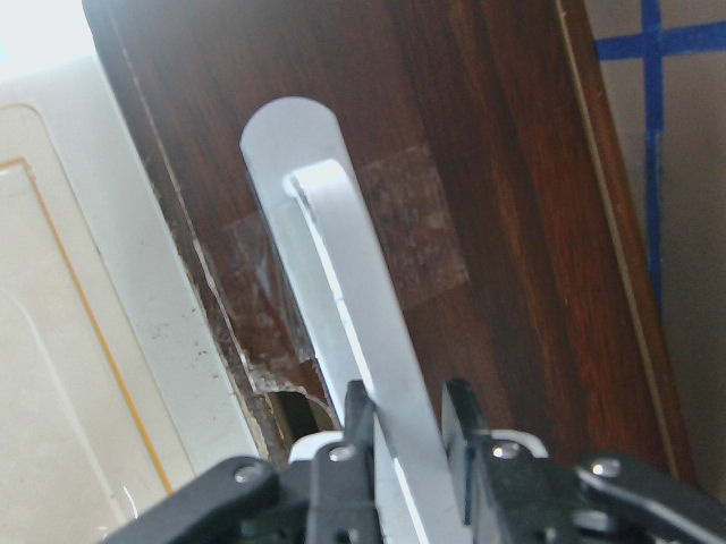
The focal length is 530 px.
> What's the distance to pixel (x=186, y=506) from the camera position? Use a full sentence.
Pixel (x=186, y=506) is at a depth of 93 mm.
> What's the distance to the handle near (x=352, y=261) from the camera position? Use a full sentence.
The handle near (x=352, y=261) is at a depth of 132 mm.
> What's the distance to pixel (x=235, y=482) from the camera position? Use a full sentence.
Pixel (x=235, y=482) is at a depth of 99 mm.
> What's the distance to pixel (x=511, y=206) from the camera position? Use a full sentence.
Pixel (x=511, y=206) is at a depth of 240 mm.
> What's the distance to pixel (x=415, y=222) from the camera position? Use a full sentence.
Pixel (x=415, y=222) is at a depth of 229 mm.
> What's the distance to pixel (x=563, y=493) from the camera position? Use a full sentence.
Pixel (x=563, y=493) is at a depth of 95 mm.
